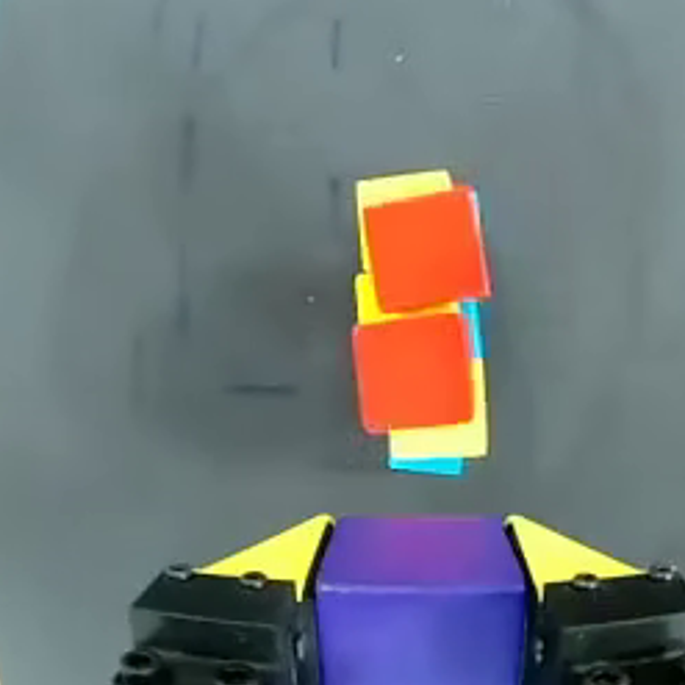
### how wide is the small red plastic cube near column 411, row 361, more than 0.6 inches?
Yes.

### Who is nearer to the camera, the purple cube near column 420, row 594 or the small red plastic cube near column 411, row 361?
The purple cube.

